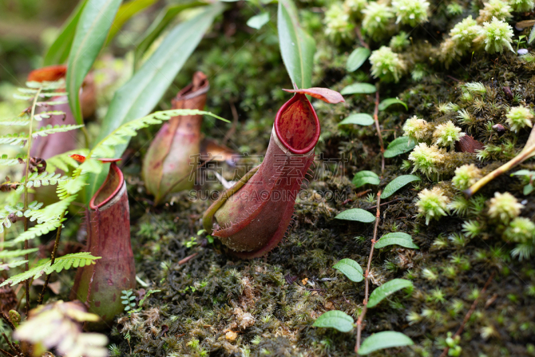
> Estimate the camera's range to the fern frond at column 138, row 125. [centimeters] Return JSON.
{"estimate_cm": 13.8}
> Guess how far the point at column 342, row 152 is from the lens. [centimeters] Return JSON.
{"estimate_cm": 17.7}
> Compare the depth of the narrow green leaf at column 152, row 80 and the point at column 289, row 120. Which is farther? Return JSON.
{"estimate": "narrow green leaf at column 152, row 80"}
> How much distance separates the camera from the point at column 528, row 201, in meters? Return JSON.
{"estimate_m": 0.119}
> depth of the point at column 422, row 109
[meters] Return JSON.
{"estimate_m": 0.168}
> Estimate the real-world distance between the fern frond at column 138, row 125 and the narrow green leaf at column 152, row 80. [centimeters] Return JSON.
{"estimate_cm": 7.4}
